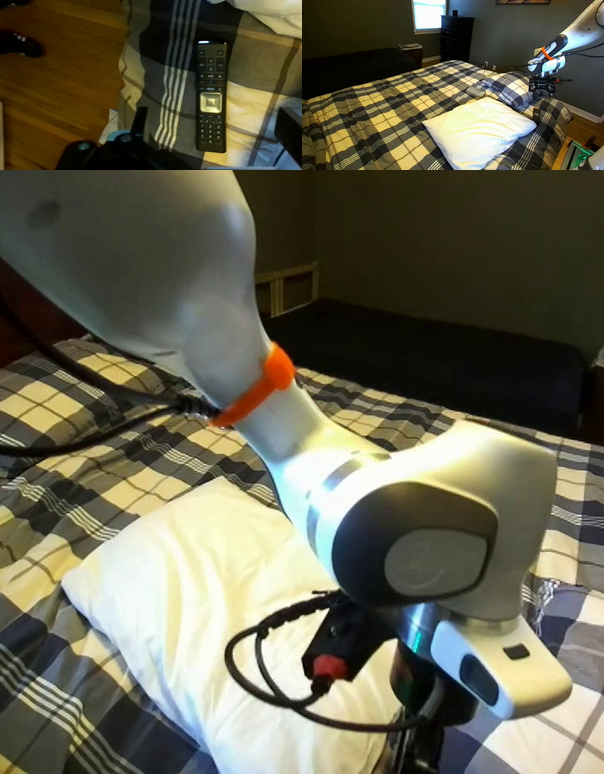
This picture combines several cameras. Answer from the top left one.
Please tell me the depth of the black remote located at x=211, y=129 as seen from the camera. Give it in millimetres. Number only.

373

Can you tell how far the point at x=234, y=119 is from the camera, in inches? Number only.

14.6

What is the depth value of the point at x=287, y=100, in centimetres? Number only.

32.9

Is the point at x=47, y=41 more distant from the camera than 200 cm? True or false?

false

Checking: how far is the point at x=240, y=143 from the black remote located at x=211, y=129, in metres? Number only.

0.060

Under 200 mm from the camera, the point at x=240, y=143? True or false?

false

